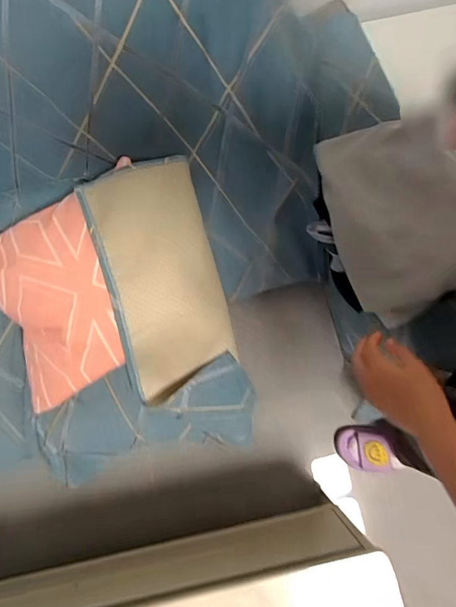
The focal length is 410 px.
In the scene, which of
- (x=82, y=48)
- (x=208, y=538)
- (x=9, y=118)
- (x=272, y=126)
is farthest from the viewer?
(x=208, y=538)

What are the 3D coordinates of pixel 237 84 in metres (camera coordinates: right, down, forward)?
(0.020, -0.471, 0.793)

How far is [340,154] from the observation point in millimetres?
722

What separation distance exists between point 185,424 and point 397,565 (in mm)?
745

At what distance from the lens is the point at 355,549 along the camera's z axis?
0.862 m

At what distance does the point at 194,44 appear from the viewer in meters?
0.709

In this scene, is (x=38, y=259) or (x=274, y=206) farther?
(x=274, y=206)

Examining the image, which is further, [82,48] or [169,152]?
[169,152]

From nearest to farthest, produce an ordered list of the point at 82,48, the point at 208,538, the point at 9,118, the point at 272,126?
the point at 82,48
the point at 9,118
the point at 272,126
the point at 208,538

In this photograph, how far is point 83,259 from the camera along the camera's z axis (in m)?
0.758

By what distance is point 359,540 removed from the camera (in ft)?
2.963

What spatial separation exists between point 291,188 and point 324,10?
46.2cm

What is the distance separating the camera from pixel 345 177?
71.4 cm

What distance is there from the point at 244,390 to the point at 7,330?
511 mm

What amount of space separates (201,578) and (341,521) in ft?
1.103

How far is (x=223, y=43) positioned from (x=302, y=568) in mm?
974

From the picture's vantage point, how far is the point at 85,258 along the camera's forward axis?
2.486ft

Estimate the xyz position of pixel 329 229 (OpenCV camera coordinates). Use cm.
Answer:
(18.9, -14.5, 74.6)

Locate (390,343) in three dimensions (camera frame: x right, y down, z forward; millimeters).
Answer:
(196, 40, 515)

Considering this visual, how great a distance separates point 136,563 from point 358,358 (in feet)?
2.548

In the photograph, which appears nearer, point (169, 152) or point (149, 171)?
point (149, 171)

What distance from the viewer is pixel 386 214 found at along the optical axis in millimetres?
700

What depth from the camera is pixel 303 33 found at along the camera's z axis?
734 millimetres
